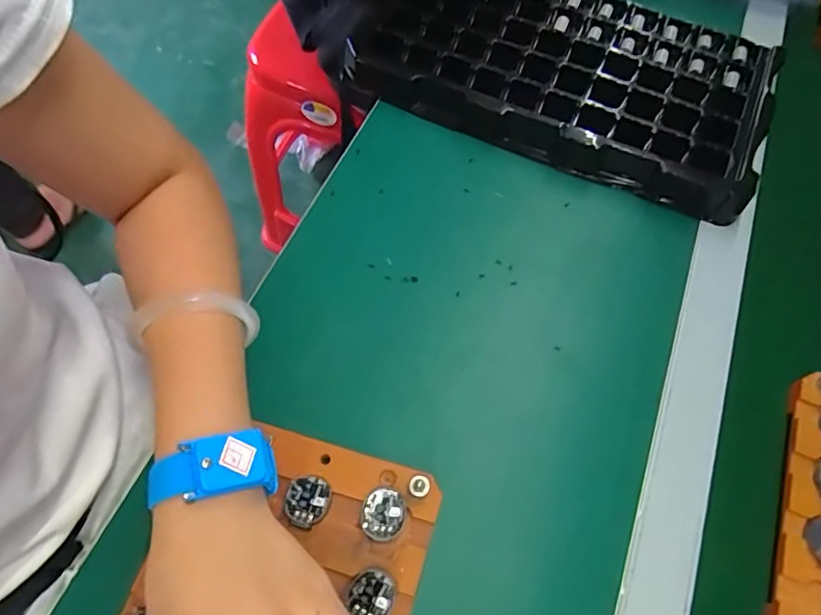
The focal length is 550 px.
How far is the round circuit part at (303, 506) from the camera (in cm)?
32.6
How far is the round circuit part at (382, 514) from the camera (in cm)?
32.2
